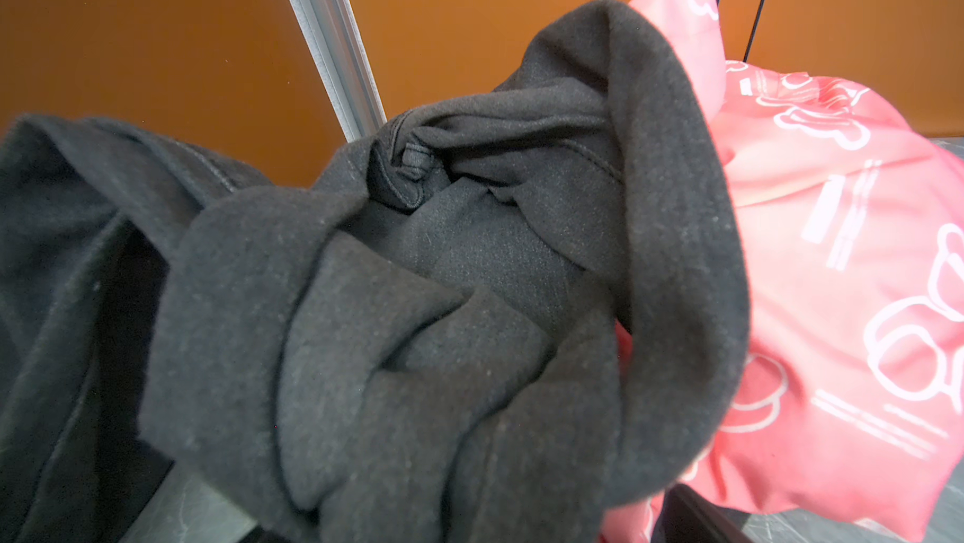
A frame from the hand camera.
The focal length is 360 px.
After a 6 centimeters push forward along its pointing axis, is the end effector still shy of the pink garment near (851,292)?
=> No.
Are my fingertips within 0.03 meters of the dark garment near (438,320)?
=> No.
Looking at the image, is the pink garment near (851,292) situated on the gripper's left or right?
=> right
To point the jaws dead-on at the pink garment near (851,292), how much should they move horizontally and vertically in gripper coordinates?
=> 12.2 centimeters to the right, then 3.6 centimeters up.
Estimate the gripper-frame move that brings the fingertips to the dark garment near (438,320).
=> 1.4 centimeters to the left, then 4.3 centimeters up, then 1.9 centimeters forward.
